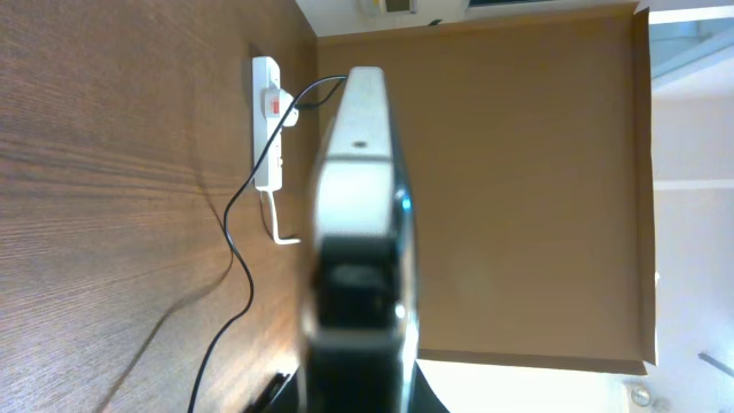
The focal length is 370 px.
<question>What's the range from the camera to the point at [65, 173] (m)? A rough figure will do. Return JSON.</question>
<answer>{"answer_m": 0.26}</answer>
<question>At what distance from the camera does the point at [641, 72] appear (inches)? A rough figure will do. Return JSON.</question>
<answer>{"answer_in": 32}</answer>
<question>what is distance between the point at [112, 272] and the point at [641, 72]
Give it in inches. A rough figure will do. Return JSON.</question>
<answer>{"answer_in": 41}</answer>
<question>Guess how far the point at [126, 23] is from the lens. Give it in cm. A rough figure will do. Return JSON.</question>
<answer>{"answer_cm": 32}</answer>
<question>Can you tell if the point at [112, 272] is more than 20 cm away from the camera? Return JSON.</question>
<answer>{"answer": true}</answer>
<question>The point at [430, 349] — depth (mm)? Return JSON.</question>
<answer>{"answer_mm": 925}</answer>
